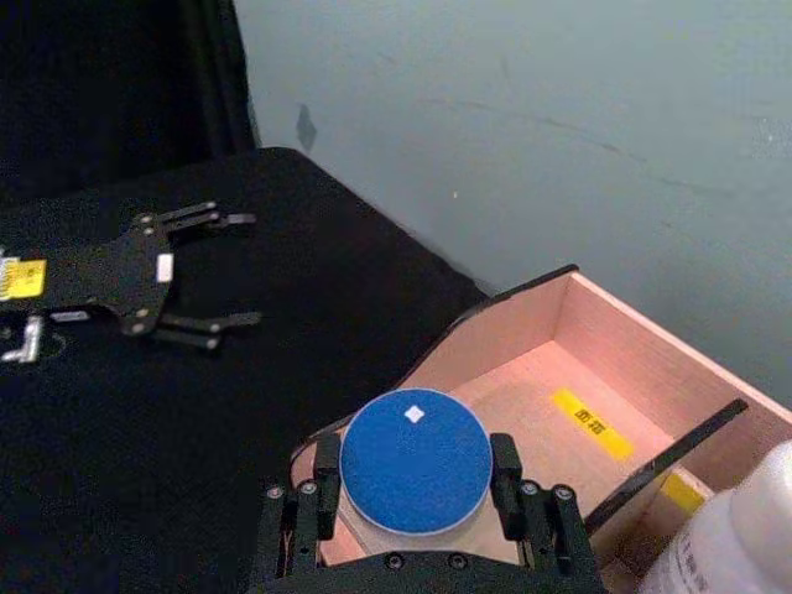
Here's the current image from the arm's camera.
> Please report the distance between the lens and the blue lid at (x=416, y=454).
15.1 cm
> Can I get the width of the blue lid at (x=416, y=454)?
4.6 cm
